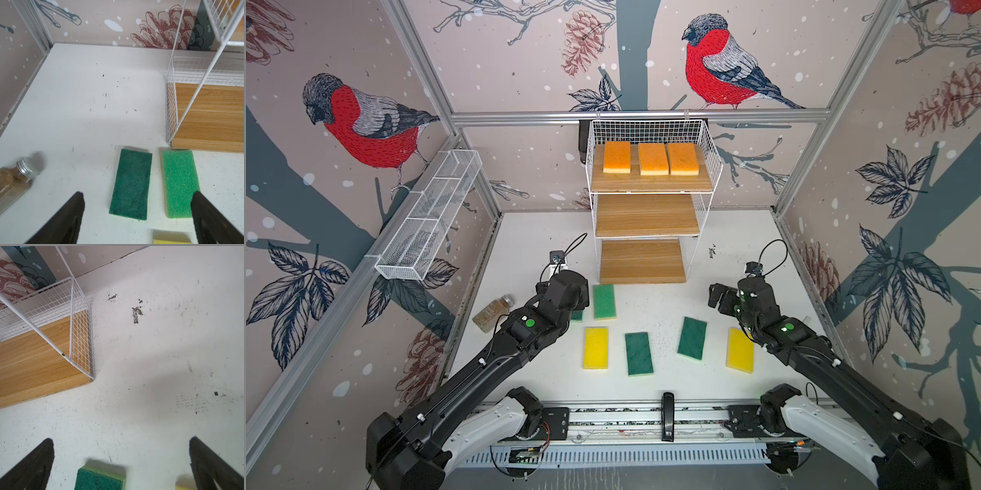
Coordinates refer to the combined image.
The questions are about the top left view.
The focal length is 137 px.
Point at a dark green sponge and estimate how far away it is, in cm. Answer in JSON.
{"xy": [132, 183], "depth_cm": 26.8}
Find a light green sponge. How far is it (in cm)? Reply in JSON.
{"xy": [179, 181], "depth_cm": 27.1}
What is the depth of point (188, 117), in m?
0.348
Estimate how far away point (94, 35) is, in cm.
51.9
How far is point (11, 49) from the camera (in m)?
0.423
